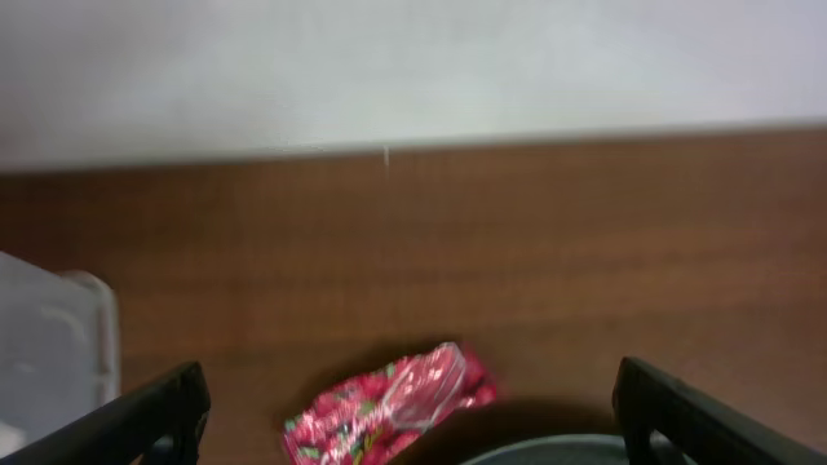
EE-frame delta to the red shiny wrapper (centimetres):
3 left; 16 down; 12 forward
